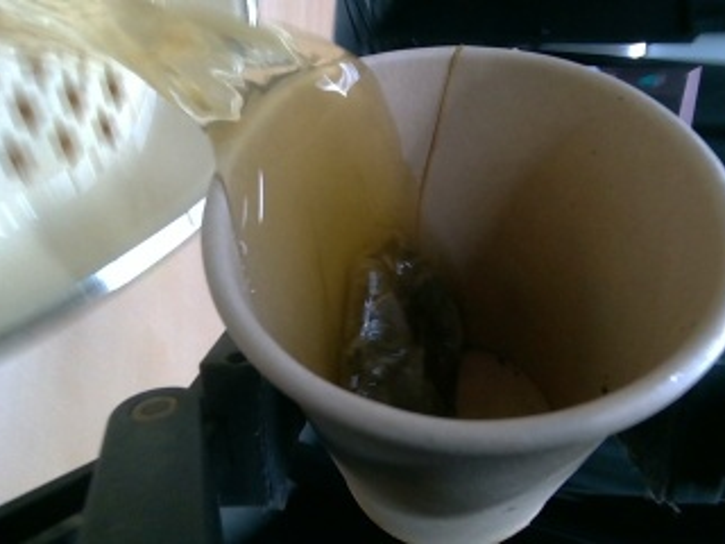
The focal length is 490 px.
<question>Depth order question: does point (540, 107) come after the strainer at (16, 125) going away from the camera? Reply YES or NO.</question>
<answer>NO</answer>
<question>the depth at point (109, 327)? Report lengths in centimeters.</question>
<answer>27 cm</answer>
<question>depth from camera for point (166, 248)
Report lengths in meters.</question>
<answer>0.30 m</answer>
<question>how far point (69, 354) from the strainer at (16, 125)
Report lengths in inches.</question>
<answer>4 in</answer>
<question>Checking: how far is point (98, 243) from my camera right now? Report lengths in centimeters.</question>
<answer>26 cm</answer>
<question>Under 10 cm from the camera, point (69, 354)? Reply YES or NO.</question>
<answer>NO</answer>
